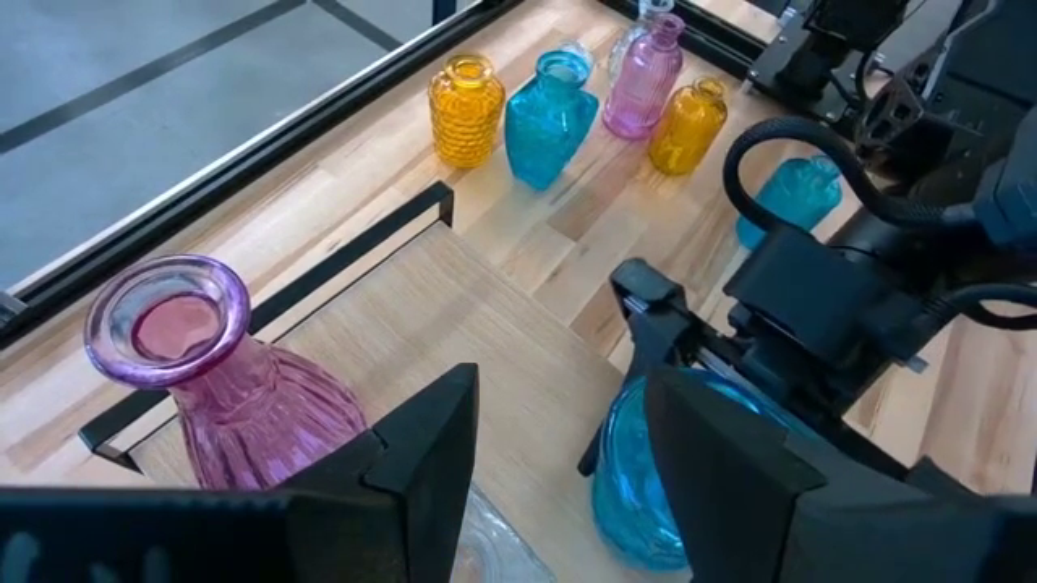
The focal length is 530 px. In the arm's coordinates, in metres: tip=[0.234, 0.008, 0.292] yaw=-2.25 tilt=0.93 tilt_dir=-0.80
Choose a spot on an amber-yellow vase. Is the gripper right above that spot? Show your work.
Amber-yellow vase: pixel (465, 89)
Spot straight below the gripper: (490, 520)
Error right in the picture ≈ -0.030 m
Error up in the picture ≈ 0.365 m
Picture right, in the arm's axes = (cos(yaw), sin(yaw)) = (cos(-2.25), sin(-2.25)) = (-0.628, -0.778)
Picture up, in the arm's axes = (-sin(yaw), cos(yaw)) = (0.778, -0.628)
Move = error right × picture right + error up × picture up = -0.030 × (-0.628, -0.778) + 0.365 × (0.778, -0.628) = (0.303, -0.206) m
New position = tip + move = (0.234, 0.008) + (0.303, -0.206) = (0.537, -0.198) m
Distance to move = √(0.303² + (-0.206)²) = 0.366 m
Lined up (within 0.02 m)? 0.366 ≥ 0.02, so no
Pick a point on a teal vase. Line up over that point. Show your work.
Teal vase: pixel (553, 110)
Spot straight below the gripper: (490, 520)
Error right in the picture ≈ 0.047 m
Error up in the picture ≈ 0.340 m
Picture right, in the arm's axes = (cos(yaw), sin(yaw)) = (cos(-2.25), sin(-2.25)) = (-0.628, -0.778)
Picture up, in the arm's axes = (-sin(yaw), cos(yaw)) = (0.778, -0.628)
Move = error right × picture right + error up × picture up = 0.047 × (-0.628, -0.778) + 0.340 × (0.778, -0.628) = (0.235, -0.250) m
New position = tip + move = (0.234, 0.008) + (0.235, -0.250) = (0.469, -0.242) m
Distance to move = √(0.235² + (-0.250)²) = 0.343 m
Lined up already (within 0.02 m)? 0.343 ≥ 0.02, so no
